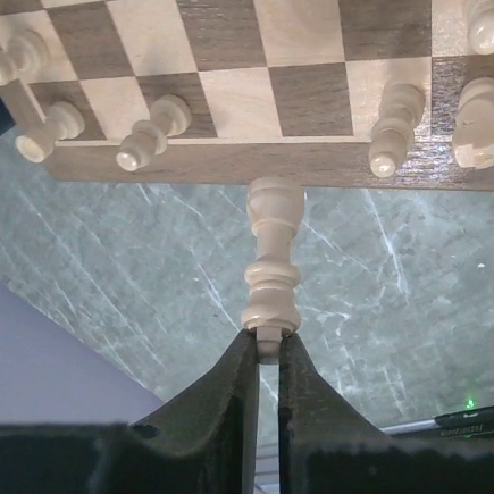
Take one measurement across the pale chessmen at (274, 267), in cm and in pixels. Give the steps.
True span ≈ 1.3 cm
Endpoints: (249, 266), (297, 268)
Span in pixels = √((297 - 249)² + (268 - 266)²) = 48 px
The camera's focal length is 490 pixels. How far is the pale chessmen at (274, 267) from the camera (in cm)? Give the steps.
Distance = focal length × true span / span in pixels = 490 × 1.3 / 48 = 13.3 cm
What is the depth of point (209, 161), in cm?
22.9
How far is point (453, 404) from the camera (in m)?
0.350
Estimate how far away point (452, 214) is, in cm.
23.9
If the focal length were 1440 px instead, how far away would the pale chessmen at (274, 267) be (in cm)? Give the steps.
Distance = focal length × true span / span in pixels = 1440 × 1.3 / 48 = 39.0 cm
